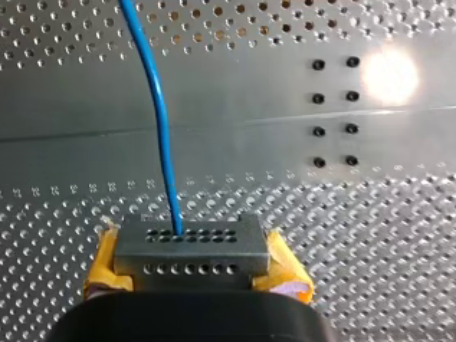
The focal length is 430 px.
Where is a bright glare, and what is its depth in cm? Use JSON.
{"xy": [389, 75], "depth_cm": 39.5}
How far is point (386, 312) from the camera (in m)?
0.458
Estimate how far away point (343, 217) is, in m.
0.432
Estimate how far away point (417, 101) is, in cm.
39.9
